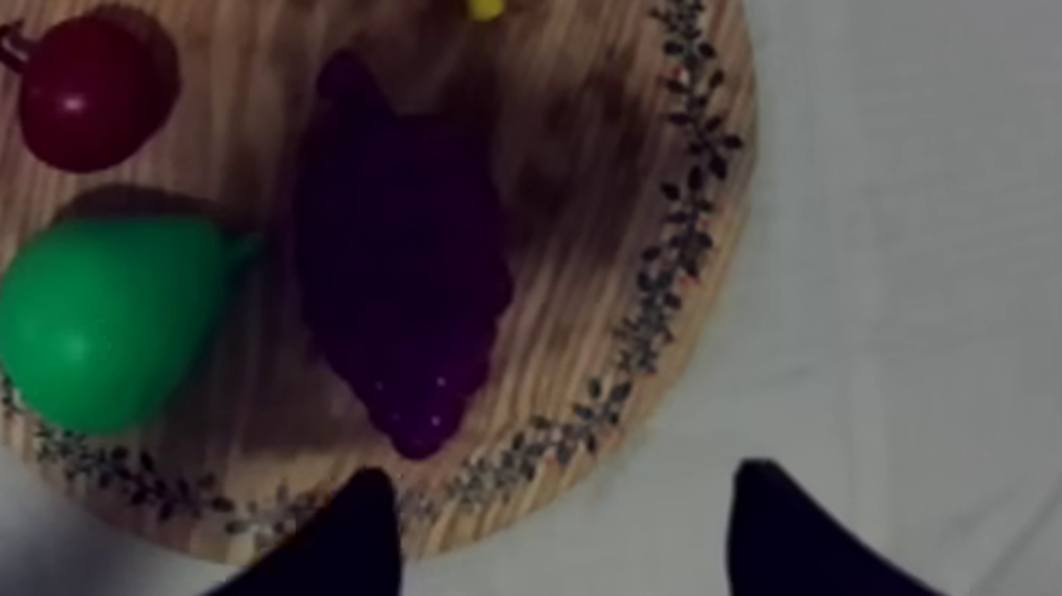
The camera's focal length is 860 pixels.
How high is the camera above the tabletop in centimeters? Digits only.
27.8
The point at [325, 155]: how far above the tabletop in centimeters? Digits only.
3.3
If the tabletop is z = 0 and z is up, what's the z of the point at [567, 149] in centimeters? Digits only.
0.0
